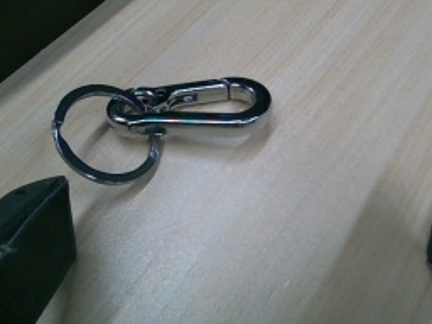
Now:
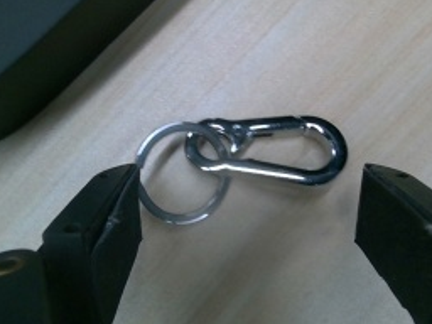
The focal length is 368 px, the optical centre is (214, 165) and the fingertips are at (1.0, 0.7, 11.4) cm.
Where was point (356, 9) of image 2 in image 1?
[265, 5]
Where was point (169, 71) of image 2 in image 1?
[99, 63]
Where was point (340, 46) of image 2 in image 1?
[256, 29]
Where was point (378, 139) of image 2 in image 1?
[309, 95]
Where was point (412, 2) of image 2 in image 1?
out of view
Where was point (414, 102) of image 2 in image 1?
[334, 63]
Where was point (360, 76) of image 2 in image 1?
[279, 49]
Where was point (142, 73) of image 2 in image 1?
[73, 67]
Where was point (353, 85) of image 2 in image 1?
[273, 55]
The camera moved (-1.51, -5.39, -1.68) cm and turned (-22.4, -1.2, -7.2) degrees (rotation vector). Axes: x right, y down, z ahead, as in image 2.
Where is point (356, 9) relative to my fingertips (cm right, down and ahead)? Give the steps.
Same point in image 1: (265, 5)
Lens distortion: small
Corrected for the turn = (265, 5) rotated by (22.4, 1.2, 7.2) degrees = (327, -203)
Disparity in y = -203 - 9 = -212 px
Pixels from centre = -203 - 165 = -368 px
Depth = (focal length * move down - pixels from centre * move ahead) / disparity = (368 * (-5.39) - (-368) * (-1.68)) / (-212) = (-1983.52 - 618.24) / (-212) = -2601.76 / (-212) = 12.3 cm
Right of the camera = (x - centre x) * depth / focal length = (356 - 214) * 12.3 / 368 = 4.7 cm
Down from the camera = (y - centre y) * depth / focal length = (9 - 165) * 12.3 / 368 = -5.2 cm
Offset = (right, down, depth) - fingertips = (4.7, -5.2, 12.3) - (1.0, 0.7, 11.4) = (3.7, -5.9, 0.9) cm
Between the fingers? no
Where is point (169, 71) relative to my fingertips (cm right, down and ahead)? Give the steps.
Same point in image 1: (99, 63)
Lens distortion: small
Corrected for the turn = (99, 63) rotated by (22.4, 1.2, 7.2) degrees = (109, -138)
Disparity in y = -138 - 71 = -209 px
Pixels from centre = -138 - 165 = -303 px
Depth = (focal length * move down - pixels from centre * move ahead) / disparity = (368 * (-5.39) - (-303) * (-1.68)) / (-209) = (-1983.52 - 509.04) / (-209) = -2492.56 / (-209) = 11.9 cm
Right of the camera = (x - centre x) * depth / focal length = (169 - 214) * 11.9 / 368 = -1.5 cm
Down from the camera = (y - centre y) * depth / focal length = (71 - 165) * 11.9 / 368 = -3.0 cm
Offset = (right, down, depth) - fingertips = (-1.5, -3.0, 11.9) - (1.0, 0.7, 11.4) = (-2.5, -3.7, 0.5) cm
Between the fingers? no
